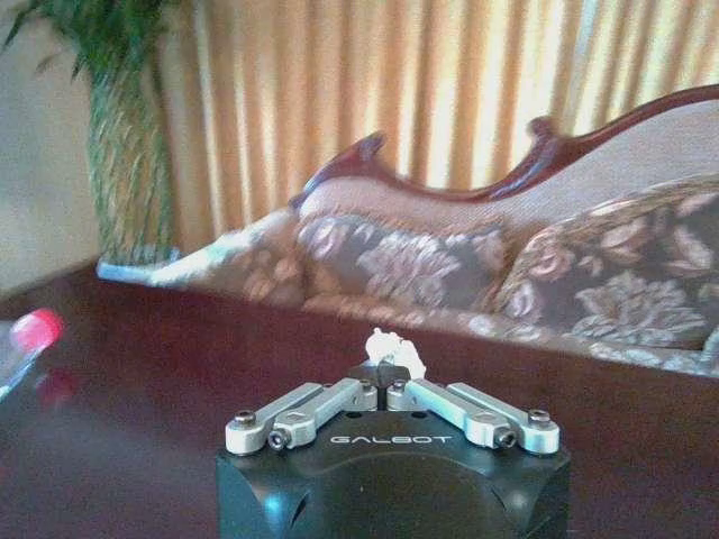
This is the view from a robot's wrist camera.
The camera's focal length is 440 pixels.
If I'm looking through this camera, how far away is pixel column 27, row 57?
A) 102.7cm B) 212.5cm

B)

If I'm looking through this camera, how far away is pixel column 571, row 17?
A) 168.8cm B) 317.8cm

A)

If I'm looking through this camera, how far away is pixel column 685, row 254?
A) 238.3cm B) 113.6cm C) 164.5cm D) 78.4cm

B)

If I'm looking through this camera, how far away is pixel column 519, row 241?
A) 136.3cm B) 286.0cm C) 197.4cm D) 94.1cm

A)

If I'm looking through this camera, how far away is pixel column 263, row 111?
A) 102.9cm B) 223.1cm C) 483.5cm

B)

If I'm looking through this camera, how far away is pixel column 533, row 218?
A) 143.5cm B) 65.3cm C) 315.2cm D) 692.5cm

A)

